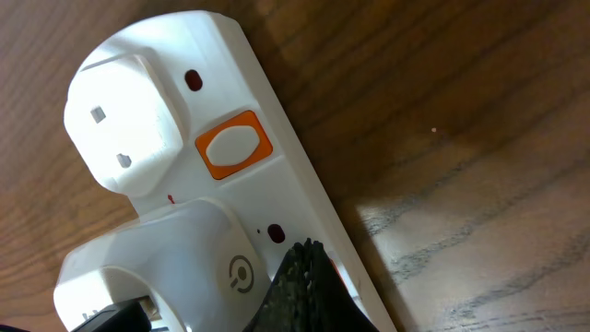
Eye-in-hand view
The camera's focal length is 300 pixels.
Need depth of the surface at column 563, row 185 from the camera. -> 3 inches
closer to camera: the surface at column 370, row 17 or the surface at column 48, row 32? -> the surface at column 370, row 17
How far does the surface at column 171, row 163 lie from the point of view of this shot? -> 4 inches
